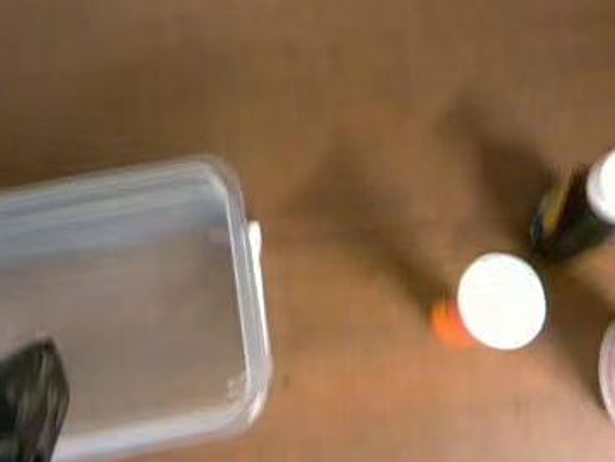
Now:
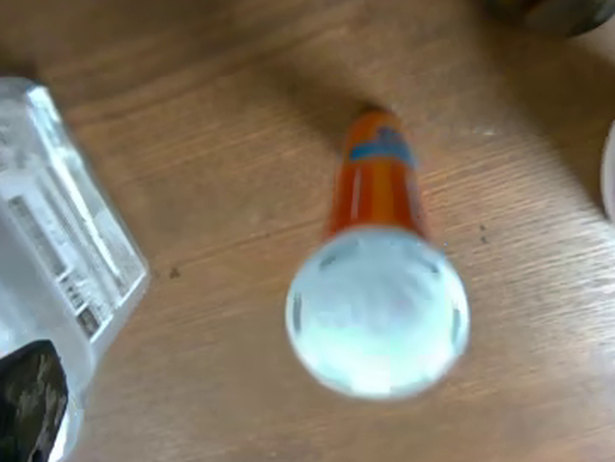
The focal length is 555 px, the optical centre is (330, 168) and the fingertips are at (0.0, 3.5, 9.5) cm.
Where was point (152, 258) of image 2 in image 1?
[276, 366]
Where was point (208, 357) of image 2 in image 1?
[291, 461]
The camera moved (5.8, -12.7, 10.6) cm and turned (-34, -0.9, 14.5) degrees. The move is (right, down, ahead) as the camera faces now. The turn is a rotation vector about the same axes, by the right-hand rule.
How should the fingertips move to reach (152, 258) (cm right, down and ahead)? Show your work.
Match in image 1: (276, 366)
Lens distortion: small
With the camera's turn undone = (276, 366) rotated by (34, 0.9, -14.5) degrees = (294, 35)
Disparity in y = 35 - 258 = -223 px
Pixels from centre = 35 - 168 = -133 px
Depth = (focal length · move down - pixels from centre · move ahead) / disparity = (555 · (-12.7) - (-133) · 10.6) / (-223) = (-7048.5 - (-1409.8)) / (-223) = -5638.7 / (-223) = 25.3 cm
Right of the camera = (x - centre x) · depth / focal length = (152 - 330) · 25.3 / 555 = -8.1 cm
Down from the camera = (y - centre y) · depth / focal length = (258 - 168) · 25.3 / 555 = 4.1 cm
From the fingertips = (right, down, depth) - fingertips = (-8.1, 4.1, 25.3) - (0.0, 3.5, 9.5) = (-8.1, 0.6, 15.8) cm
Would the fingertips close on that exact spot? no
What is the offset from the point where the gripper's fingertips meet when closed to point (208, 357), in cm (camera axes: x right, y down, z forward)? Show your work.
Match in image 1: (291, 461)
Lens distortion: small
With the camera's turn undone = (291, 461) rotated by (34, 0.9, -14.5) degrees = (330, 110)
Disparity in y = 110 - 357 = -247 px
Pixels from centre = 110 - 168 = -58 px
Depth = (focal length · move down - pixels from centre · move ahead) / disparity = (555 · (-12.7) - (-58) · 10.6) / (-247) = (-7048.5 - (-614.8)) / (-247) = -6433.7 / (-247) = 26.0 cm
Right of the camera = (x - centre x) · depth / focal length = (208 - 330) · 26.0 / 555 = -5.7 cm
Down from the camera = (y - centre y) · depth / focal length = (357 - 168) · 26.0 / 555 = 8.9 cm
From the fingertips = (right, down, depth) - fingertips = (-5.7, 8.9, 26.0) - (0.0, 3.5, 9.5) = (-5.7, 5.4, 16.5) cm
Would the fingertips close on that exact spot? no
